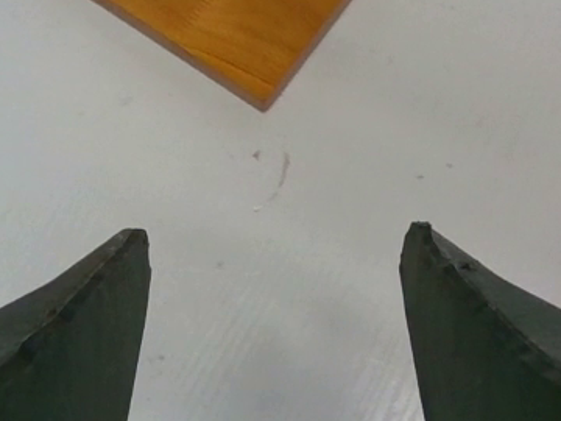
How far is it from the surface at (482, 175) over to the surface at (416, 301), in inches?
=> About 9.2 inches
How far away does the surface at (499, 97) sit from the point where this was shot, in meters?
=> About 0.361 meters
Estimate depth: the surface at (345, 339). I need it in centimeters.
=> About 33.6 centimeters
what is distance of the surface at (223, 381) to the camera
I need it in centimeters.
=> About 33.3 centimeters
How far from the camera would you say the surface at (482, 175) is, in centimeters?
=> About 35.2 centimeters
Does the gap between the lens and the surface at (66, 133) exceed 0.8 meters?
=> Nope
